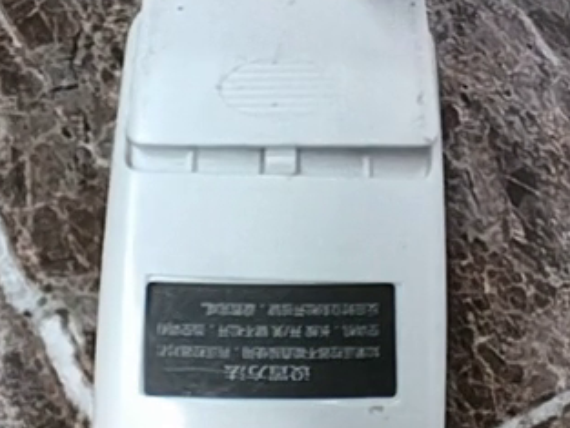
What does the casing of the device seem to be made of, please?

It seems to be plastic.

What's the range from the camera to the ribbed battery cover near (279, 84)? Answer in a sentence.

I'd estimate 9.7 cm.

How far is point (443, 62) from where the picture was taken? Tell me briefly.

Roughly 14.2 cm from the viewpoint.

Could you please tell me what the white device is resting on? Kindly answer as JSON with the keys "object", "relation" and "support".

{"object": "white device", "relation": "on", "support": "brown marble-patterned surface"}

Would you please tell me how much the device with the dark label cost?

The photo can't tell its price.

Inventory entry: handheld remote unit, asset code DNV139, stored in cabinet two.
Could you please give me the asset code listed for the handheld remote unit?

The asset code listed for the handheld remote unit is DNV139.

